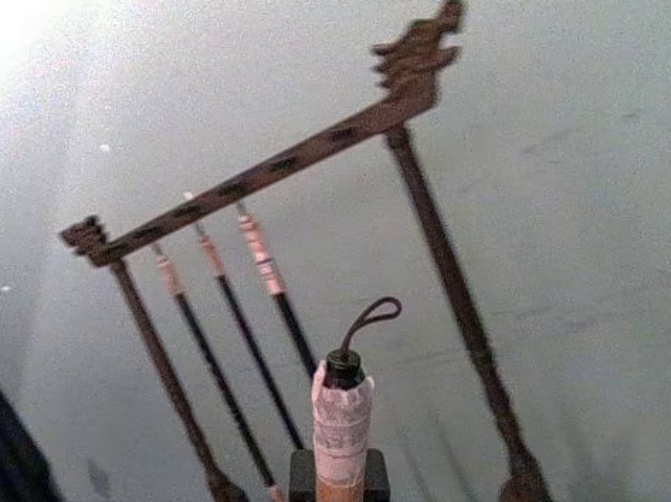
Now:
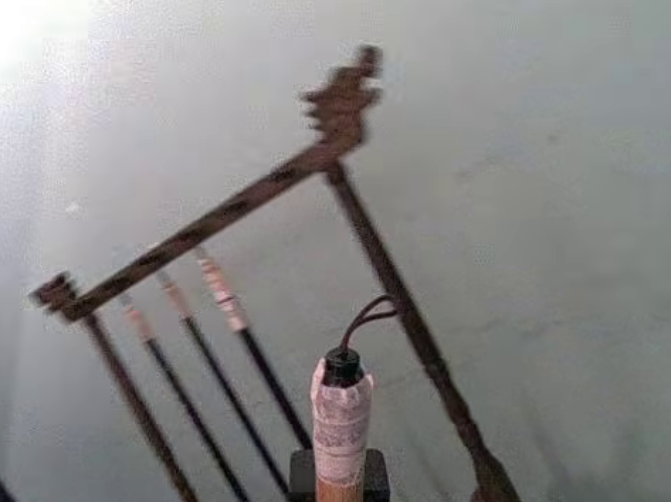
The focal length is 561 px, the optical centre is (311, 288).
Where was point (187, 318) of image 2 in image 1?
[221, 276]
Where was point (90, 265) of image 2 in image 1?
[123, 208]
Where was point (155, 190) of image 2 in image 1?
[195, 137]
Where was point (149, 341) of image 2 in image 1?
[179, 294]
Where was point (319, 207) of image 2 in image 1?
[375, 172]
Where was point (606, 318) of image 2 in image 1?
[664, 318]
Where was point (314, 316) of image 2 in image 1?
[349, 284]
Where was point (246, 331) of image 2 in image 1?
[281, 295]
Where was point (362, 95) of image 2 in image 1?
[439, 53]
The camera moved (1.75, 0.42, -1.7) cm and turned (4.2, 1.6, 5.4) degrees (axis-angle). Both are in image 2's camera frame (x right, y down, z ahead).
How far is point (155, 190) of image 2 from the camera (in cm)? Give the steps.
Same point in image 1: (195, 137)
Lens distortion: small
With the camera's turn undone = (195, 137) rotated by (-4.2, -1.6, -5.4) degrees = (169, 192)
Shift in x = 169 − 155 = 14 px
Pixels from centre = 169 − 311 = -142 px
Depth = (focal length × move right − pixels from centre × move ahead) / shift = (561 × 1.75 − (-142) × (-1.7)) / 14 = (981.75 − 241.4) / 14 = 740.35 / 14 = 52.9 cm
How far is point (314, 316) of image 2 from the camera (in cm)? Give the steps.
Same point in image 1: (349, 284)
Lens distortion: small
With the camera's turn undone = (349, 284) rotated by (-4.2, -1.6, -5.4) degrees = (335, 322)
Shift in x = 335 − 314 = 21 px
Pixels from centre = 335 − 311 = 24 px
Depth = (focal length × move right − pixels from centre × move ahead) / shift = (561 × 1.75 − 24 × (-1.7)) / 21 = (981.75 − (-40.8)) / 21 = 1022.55 / 21 = 48.7 cm
